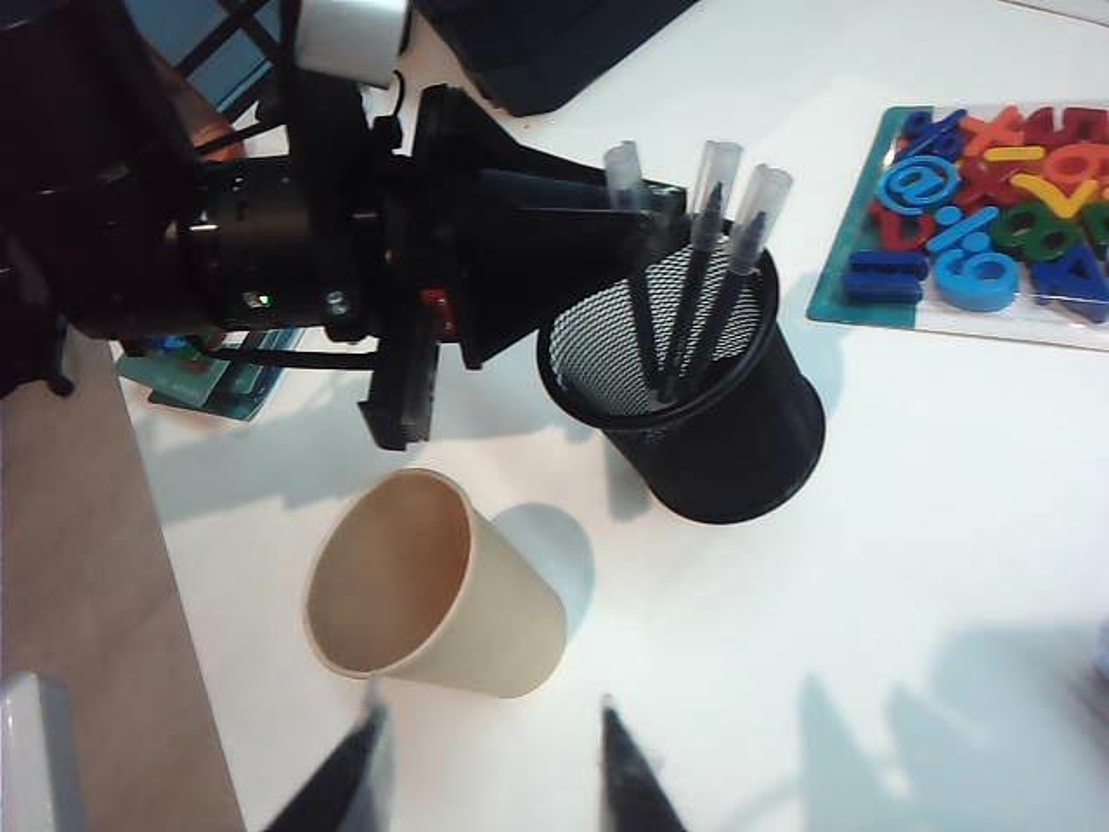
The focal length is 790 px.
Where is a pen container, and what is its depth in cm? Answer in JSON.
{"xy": [725, 451], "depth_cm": 28.5}
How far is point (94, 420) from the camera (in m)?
2.13
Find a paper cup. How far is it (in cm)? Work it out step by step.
Pixel: (421, 593)
Endpoints: (340, 524), (511, 695)
Apparent size = sqrt((511 - 340)^2 + (695 - 524)^2) = 242 px
Physical size: about 10.0 cm
Distance from the camera = focal length * physical size / apparent size = 790 * 10.0 / 242 = 32.6 cm
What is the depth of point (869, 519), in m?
0.31
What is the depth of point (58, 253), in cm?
23.4
